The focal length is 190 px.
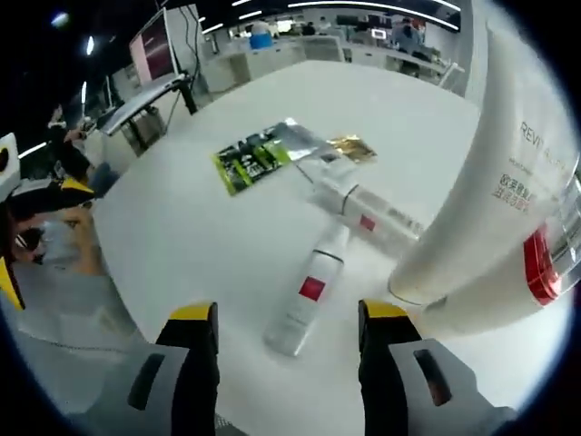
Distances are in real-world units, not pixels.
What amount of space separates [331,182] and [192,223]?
0.17 metres

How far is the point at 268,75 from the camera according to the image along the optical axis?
24.63 inches

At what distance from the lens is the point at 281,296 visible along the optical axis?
0.16 m

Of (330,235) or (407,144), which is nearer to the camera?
(330,235)

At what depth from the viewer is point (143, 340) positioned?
0.451 feet

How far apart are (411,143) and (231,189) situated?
299 mm

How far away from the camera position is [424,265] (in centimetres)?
7.7

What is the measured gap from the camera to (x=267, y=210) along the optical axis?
217 millimetres

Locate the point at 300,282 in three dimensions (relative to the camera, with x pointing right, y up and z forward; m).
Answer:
(0.010, -0.047, 0.137)

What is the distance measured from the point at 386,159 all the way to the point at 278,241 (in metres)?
0.19

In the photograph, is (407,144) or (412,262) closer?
(412,262)

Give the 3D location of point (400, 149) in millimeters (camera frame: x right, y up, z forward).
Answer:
(181, 111, 254)

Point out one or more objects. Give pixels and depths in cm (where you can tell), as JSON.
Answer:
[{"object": "red-collared bottle", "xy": [546, 272]}, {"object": "white table", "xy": [181, 227], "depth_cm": 22.0}, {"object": "tall white tube", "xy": [491, 191]}, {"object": "red label", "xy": [311, 288], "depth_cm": 13.3}]

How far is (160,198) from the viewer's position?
0.863ft

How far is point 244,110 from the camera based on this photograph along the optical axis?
15.93 inches

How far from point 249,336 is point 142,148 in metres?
1.79

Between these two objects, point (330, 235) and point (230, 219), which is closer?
point (330, 235)

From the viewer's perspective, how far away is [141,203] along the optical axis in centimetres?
26.6
